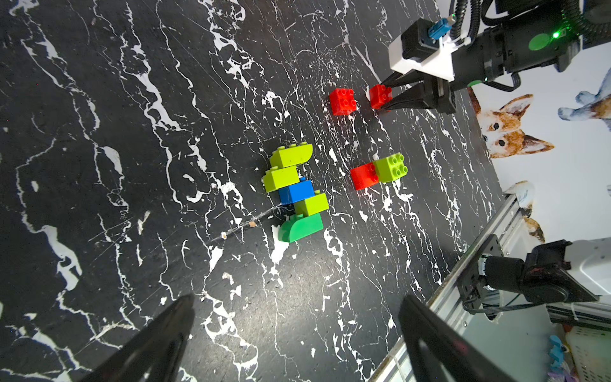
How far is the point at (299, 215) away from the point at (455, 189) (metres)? 0.398 metres
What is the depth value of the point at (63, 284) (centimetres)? 16.8 centimetres
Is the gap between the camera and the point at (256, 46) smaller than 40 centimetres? Yes
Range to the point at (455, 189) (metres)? 0.463 metres
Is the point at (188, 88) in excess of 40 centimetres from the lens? No
